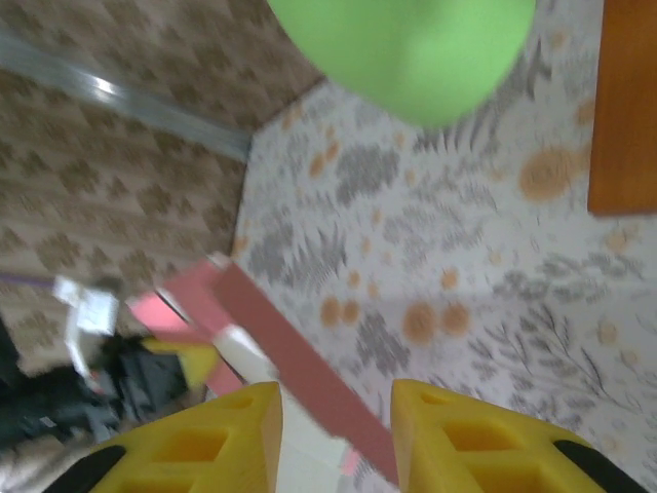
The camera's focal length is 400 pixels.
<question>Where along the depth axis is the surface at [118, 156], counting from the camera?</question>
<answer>78.4 centimeters</answer>
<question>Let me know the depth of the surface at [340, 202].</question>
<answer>54.6 centimeters</answer>
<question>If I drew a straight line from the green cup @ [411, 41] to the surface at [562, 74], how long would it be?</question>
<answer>25.1 centimeters</answer>
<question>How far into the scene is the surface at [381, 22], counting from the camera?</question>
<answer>14.4 centimeters</answer>
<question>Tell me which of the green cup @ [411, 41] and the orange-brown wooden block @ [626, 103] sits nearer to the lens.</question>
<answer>the green cup</answer>
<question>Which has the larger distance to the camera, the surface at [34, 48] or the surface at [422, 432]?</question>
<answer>the surface at [34, 48]</answer>
